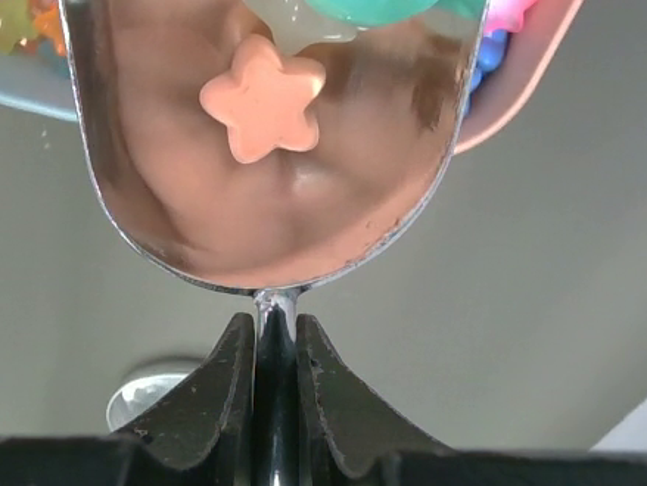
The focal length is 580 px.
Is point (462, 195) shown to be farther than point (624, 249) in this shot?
No

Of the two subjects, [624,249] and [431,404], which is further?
[431,404]

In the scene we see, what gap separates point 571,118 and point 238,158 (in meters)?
0.169

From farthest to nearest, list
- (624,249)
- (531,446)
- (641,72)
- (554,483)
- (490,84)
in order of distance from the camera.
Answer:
(531,446) > (624,249) > (641,72) > (490,84) > (554,483)

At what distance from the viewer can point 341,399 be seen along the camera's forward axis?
95 mm

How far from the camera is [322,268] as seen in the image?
122 mm

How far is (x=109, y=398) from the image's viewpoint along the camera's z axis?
1.076ft

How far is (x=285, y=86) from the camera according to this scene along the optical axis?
11.1 centimetres

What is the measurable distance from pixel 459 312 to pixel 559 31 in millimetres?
159

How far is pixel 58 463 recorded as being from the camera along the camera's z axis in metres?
0.032

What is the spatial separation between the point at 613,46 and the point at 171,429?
21.3 cm

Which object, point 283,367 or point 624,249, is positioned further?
point 624,249

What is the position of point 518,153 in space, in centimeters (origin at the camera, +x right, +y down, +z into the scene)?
(8.0, -3.7, 24.3)

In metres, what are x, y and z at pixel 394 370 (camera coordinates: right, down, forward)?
(0.039, 0.070, 0.320)

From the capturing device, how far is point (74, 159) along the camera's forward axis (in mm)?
237

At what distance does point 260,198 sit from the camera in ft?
0.386

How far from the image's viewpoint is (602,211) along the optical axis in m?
0.262

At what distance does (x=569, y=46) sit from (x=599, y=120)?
1.40 inches

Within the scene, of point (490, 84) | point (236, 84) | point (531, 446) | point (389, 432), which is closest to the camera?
point (389, 432)

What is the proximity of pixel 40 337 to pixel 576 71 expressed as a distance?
0.924 feet

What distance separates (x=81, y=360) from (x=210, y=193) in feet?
0.768

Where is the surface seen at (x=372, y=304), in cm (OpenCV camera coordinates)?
(2.4, 3.1, 29.0)

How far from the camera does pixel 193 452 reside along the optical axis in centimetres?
6.9
